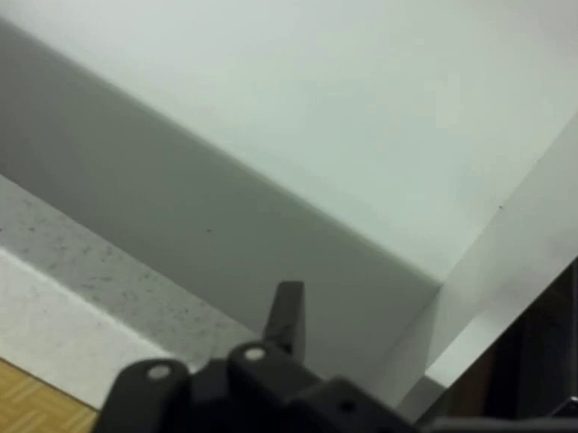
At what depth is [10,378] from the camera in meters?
0.26

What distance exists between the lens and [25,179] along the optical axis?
0.44 metres

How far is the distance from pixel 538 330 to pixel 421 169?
104 millimetres

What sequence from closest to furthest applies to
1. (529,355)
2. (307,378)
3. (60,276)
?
(307,378) < (60,276) < (529,355)

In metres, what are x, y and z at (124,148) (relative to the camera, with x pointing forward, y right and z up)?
(0.380, -0.109, 0.045)

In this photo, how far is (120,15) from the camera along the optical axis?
32.9cm

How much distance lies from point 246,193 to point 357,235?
0.08 m

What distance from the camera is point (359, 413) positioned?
89mm

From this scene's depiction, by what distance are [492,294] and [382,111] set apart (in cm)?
12.0

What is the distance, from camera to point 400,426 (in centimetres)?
8.6

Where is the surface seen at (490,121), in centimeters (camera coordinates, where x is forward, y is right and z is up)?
(26.2, 9.9, 4.7)

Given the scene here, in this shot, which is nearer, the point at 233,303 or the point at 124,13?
the point at 124,13

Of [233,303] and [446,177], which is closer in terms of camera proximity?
[446,177]

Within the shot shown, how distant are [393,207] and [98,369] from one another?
0.568 ft

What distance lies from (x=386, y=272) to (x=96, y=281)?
177mm

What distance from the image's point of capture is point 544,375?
0.24m

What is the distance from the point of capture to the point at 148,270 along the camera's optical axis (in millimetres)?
233

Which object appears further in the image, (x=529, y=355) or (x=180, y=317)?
(x=529, y=355)

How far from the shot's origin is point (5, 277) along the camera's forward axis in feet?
0.73

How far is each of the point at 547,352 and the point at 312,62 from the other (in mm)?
188

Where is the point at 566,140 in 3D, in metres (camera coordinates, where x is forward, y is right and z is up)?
(0.231, 0.122, 0.034)

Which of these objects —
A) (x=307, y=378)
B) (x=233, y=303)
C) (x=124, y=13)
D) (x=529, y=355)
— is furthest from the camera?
(x=233, y=303)

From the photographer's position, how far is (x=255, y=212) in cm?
35.8
